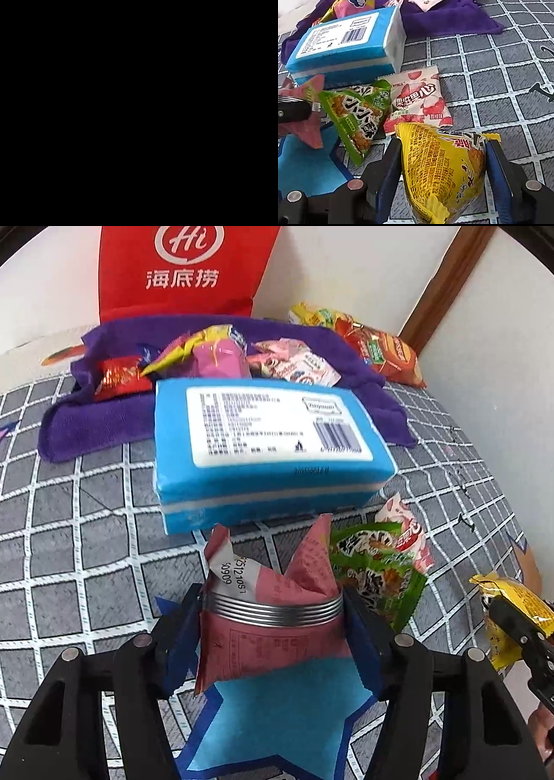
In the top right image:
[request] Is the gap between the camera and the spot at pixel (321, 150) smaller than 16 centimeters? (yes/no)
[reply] No
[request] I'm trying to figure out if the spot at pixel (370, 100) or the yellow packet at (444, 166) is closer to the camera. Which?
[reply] The yellow packet at (444, 166)
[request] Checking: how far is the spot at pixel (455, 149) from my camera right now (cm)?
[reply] 10.1 centimeters
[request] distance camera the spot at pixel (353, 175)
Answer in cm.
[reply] 18.8 centimeters
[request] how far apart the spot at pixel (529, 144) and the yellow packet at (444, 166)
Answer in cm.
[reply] 10.8 centimeters
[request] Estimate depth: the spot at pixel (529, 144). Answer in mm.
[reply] 162 millimeters
